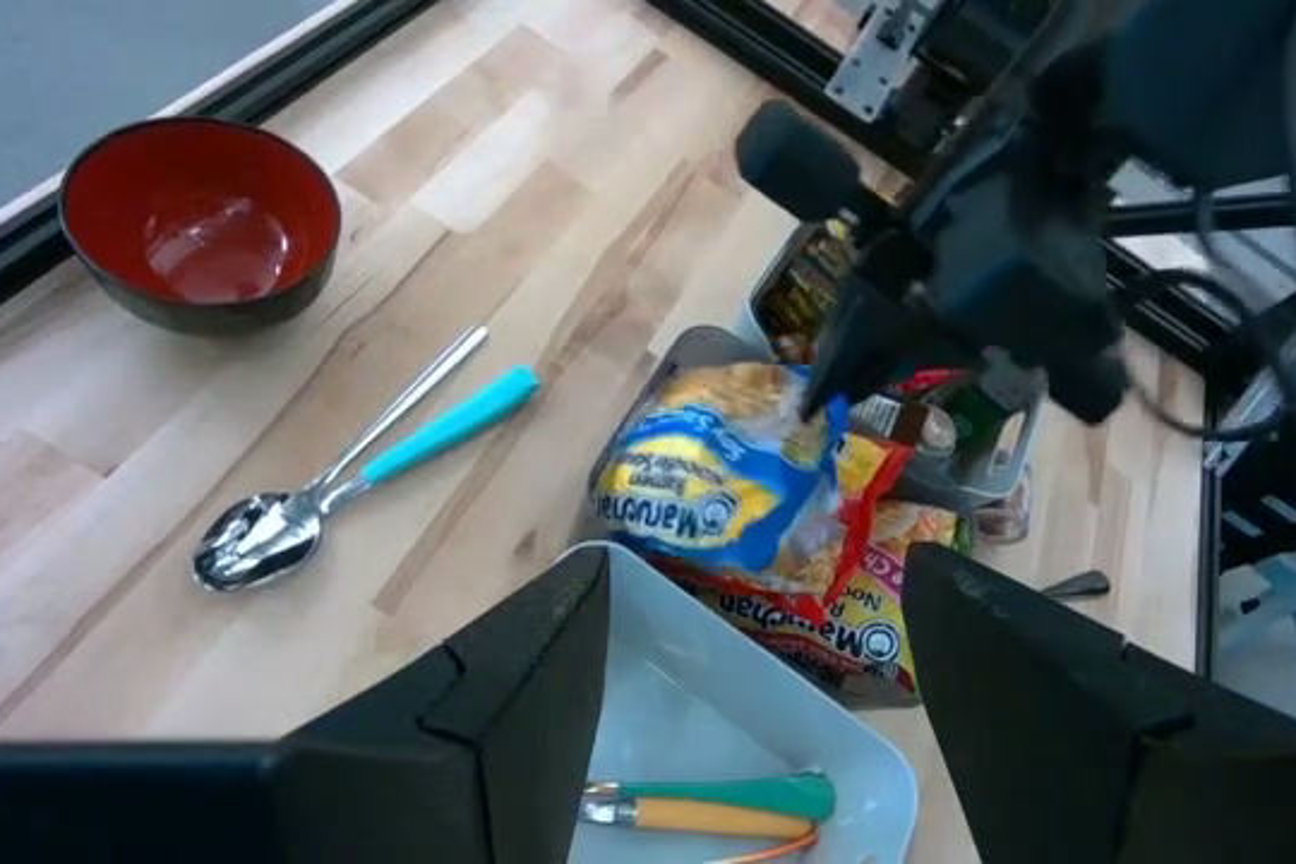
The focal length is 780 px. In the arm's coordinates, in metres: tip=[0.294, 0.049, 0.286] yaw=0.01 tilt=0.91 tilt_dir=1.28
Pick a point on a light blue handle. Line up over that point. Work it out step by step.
Light blue handle: pixel (505, 394)
Where the gripper would land: (486, 776)
Offset right in the picture ≈ -0.015 m (measured in the arm's xy plane; from this camera angle, the point appears right of the landing spot)
Offset up in the picture ≈ 0.195 m
Picture right, in the arm's axes = (cos(yaw), sin(yaw)) = (cos(0.01), sin(0.01)) = (1.000, 0.010)
Picture up, in the arm's axes = (-sin(yaw), cos(yaw)) = (-0.010, 1.000)
Move = offset right · picture right + offset up · picture up = -0.015 · (1.000, 0.010) + 0.195 · (-0.010, 1.000) = (-0.017, 0.195) m
New position = tip + move = (0.294, 0.049) + (-0.017, 0.195) = (0.277, 0.244) m
Length of the move = √((-0.017)² + 0.195²) = 0.196 m
Lined up to begin with (within 0.02 m)? 0.196 ≥ 0.02, so no
